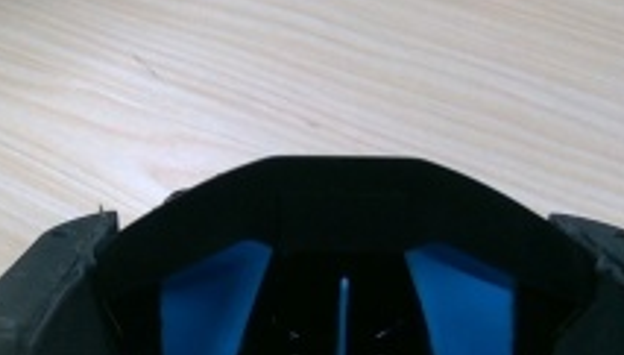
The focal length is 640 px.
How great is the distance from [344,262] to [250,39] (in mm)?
267

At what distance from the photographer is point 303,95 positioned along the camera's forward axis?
309mm

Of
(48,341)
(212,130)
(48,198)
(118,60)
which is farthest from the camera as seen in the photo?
(118,60)

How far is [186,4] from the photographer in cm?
34.7

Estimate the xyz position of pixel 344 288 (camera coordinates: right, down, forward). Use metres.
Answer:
(0.004, 0.014, 0.080)

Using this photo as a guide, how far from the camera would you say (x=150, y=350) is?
0.080 meters

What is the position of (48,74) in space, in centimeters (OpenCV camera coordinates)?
(-13.1, -5.1, 31.1)

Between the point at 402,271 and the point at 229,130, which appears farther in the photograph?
the point at 229,130

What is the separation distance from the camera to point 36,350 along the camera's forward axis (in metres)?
0.063

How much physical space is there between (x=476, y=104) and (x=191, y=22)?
0.152m

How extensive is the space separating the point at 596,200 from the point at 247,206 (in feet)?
0.777

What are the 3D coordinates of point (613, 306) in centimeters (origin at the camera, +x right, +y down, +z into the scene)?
(3.6, 1.5, 7.7)

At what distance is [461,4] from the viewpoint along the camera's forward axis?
0.353 m

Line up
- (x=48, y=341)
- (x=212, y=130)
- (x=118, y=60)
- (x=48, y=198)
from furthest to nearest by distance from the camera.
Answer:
(x=118, y=60), (x=212, y=130), (x=48, y=198), (x=48, y=341)

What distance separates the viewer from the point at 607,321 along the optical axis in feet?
0.258

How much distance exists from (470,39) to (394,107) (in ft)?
0.209

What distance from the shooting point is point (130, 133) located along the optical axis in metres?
0.291

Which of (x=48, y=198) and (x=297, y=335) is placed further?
(x=48, y=198)

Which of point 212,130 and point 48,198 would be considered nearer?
point 48,198

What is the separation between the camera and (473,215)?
7.9 centimetres

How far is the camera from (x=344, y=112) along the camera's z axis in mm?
302

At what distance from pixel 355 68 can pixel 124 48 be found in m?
0.118

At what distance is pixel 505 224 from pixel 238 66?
0.255 meters
